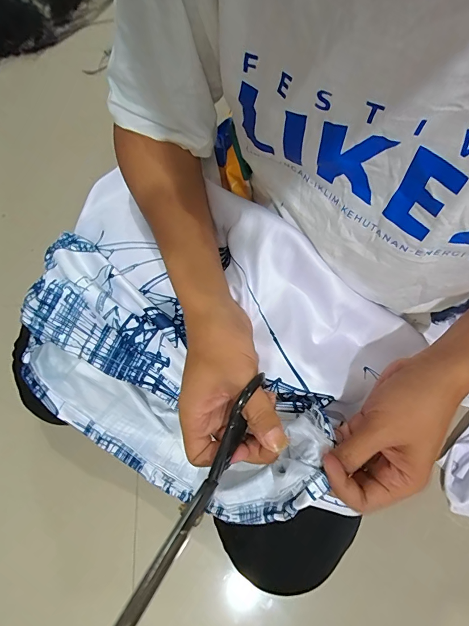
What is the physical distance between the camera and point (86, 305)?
42.0 cm

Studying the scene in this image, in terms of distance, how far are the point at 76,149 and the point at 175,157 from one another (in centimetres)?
71.6

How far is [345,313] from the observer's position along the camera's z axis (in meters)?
0.379

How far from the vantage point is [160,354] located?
0.426 m

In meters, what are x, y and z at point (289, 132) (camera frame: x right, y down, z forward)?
(0.042, -0.139, 0.276)

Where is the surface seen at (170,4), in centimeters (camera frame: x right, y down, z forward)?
(-4.6, -22.3, 26.0)

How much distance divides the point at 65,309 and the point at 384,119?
368 mm

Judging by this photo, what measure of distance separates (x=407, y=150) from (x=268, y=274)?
0.176 metres

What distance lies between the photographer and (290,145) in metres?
0.288

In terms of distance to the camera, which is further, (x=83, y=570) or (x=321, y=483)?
(x=83, y=570)

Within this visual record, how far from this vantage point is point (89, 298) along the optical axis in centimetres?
41.5

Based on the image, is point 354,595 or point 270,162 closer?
point 270,162

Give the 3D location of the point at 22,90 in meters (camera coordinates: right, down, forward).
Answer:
(-0.453, -0.475, 0.768)

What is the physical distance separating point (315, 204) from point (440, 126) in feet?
0.411

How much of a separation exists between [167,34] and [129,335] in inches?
11.20

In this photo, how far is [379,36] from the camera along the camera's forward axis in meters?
0.190

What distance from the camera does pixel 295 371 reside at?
36.5 centimetres

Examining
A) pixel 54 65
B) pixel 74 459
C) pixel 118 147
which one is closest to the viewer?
pixel 118 147

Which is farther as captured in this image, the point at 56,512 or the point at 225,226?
the point at 56,512

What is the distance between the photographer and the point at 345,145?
261 mm

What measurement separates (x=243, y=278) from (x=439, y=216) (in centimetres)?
18.6

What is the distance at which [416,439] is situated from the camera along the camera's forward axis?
0.911ft

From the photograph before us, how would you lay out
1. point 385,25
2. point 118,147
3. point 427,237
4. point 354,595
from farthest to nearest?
point 354,595, point 118,147, point 427,237, point 385,25
